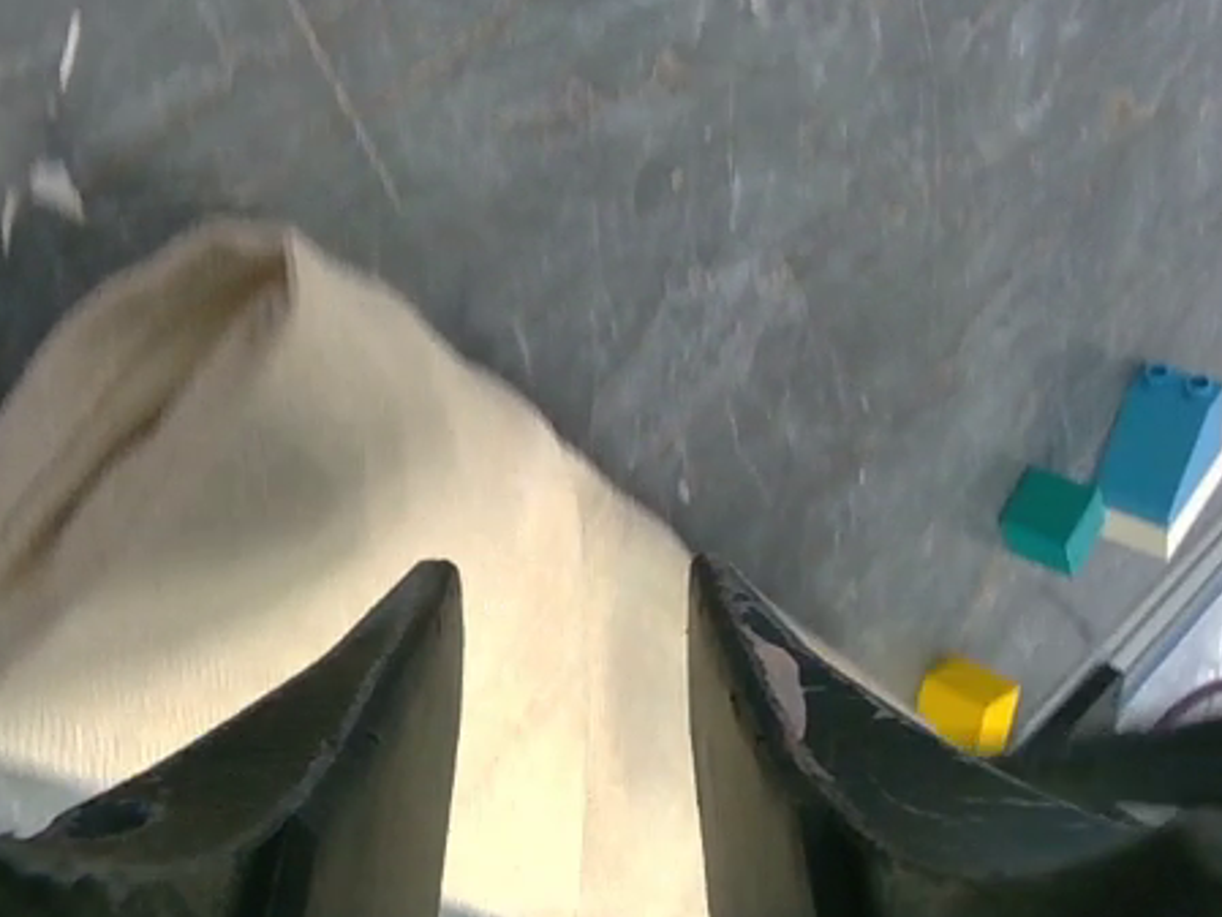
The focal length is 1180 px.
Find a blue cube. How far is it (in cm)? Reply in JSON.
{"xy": [1163, 444], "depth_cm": 45.6}
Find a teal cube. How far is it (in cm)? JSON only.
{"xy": [1051, 518], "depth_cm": 40.6}
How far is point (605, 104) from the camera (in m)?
0.215
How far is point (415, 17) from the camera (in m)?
0.181
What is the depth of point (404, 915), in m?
0.097
